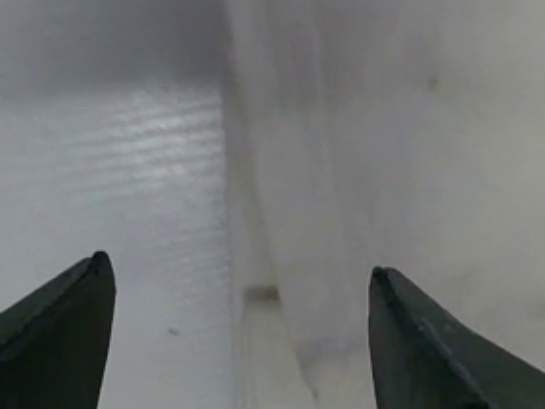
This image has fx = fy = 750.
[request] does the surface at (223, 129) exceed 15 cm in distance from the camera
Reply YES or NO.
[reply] YES
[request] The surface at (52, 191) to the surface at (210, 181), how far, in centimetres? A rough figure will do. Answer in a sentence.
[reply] The surface at (52, 191) and the surface at (210, 181) sit about 4 cm from each other.
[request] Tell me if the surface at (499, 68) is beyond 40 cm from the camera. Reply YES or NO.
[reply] NO
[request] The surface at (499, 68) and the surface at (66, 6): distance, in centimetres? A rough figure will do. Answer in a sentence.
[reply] The surface at (66, 6) lies at a distance from the surface at (499, 68) of about 11 cm.
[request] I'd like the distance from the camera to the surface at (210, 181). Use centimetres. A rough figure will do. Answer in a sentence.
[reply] The surface at (210, 181) is at a depth of 21 cm.
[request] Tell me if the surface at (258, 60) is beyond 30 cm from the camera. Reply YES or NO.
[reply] NO
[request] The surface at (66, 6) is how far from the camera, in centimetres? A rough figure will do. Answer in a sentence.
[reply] The surface at (66, 6) sits 18 cm from the camera.
